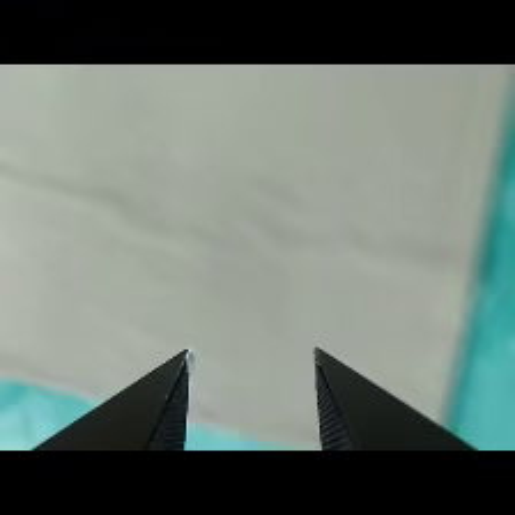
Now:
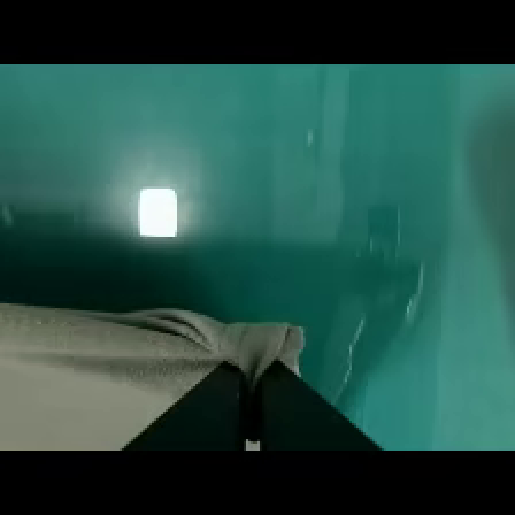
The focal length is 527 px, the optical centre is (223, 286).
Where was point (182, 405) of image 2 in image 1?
on the gripper
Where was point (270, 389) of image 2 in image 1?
on the gripper
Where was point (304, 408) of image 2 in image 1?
on the gripper
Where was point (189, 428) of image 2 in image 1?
on the gripper
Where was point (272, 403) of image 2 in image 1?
on the gripper
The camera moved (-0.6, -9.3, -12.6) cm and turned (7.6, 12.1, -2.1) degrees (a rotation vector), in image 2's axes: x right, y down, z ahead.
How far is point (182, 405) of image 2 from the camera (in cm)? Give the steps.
Match in image 1: it moves with the camera, so can't triangulate
Depth by eye ~ 12.4 cm
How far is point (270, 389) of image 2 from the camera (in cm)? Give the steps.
Match in image 1: it moves with the camera, so can't triangulate
Depth by eye ~ 13.5 cm
